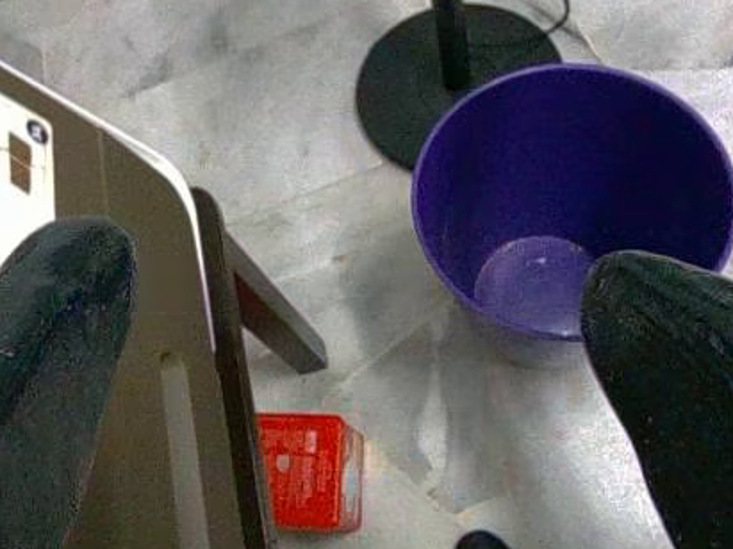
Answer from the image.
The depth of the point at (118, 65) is 44.7 in.
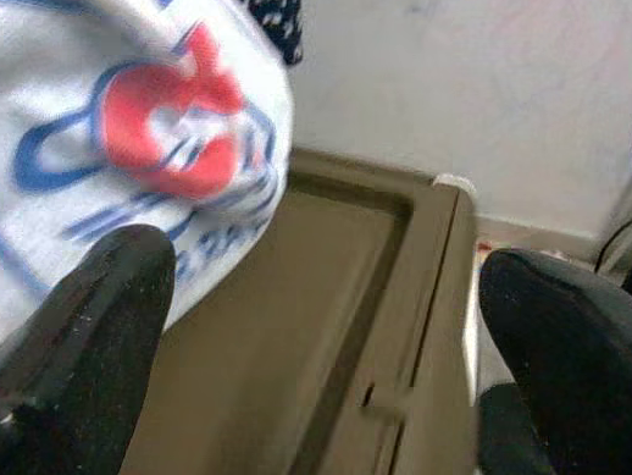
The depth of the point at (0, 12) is 5.2 in.
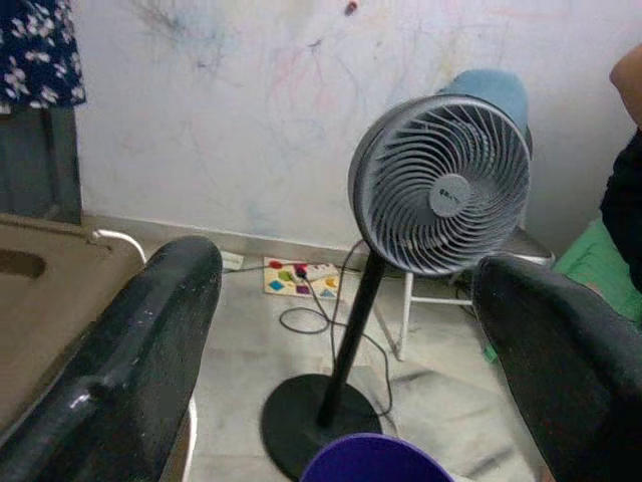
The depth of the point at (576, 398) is 2.5 in.
